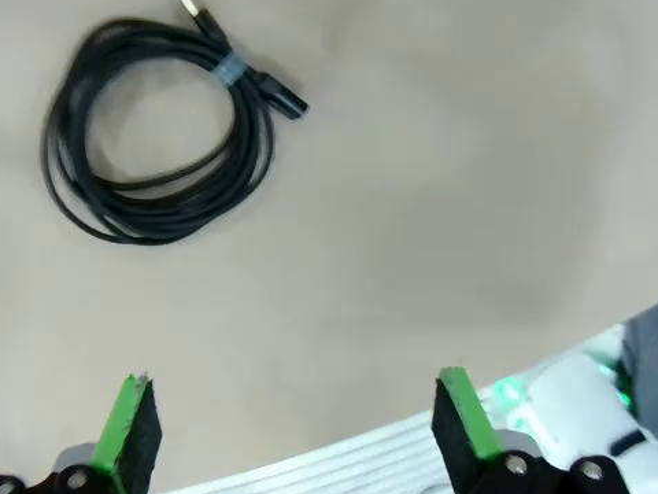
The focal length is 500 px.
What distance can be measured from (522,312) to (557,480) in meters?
0.333

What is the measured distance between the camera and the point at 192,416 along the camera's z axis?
1.181ft

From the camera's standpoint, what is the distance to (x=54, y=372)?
1.029ft

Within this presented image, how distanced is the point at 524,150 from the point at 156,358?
0.303 meters

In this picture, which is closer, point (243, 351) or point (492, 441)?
point (492, 441)

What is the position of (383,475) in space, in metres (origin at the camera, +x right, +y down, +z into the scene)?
(0.084, 0.335, 0.677)

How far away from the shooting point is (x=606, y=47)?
1.059ft

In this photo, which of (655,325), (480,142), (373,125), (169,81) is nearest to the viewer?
(169,81)

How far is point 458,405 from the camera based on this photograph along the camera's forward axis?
0.116 m

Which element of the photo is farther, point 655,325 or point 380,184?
point 655,325

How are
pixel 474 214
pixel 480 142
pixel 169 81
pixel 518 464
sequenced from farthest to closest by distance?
1. pixel 474 214
2. pixel 480 142
3. pixel 169 81
4. pixel 518 464

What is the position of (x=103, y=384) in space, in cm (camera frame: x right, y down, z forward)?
(-16.4, 10.1, 32.9)

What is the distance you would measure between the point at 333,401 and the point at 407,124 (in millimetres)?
222

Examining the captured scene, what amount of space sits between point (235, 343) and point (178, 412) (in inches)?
3.04

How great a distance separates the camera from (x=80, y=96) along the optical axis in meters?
0.236

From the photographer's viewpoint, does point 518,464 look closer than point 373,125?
Yes

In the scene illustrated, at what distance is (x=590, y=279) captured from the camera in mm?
413

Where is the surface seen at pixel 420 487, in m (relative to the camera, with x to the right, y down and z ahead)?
(0.149, 0.378, 0.715)

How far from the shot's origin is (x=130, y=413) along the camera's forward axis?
0.114 meters

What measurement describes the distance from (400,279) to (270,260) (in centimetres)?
9.7

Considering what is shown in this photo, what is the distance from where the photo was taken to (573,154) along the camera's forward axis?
35.3 centimetres

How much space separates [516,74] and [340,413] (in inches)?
11.60

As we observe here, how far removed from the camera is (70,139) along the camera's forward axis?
24.1 centimetres
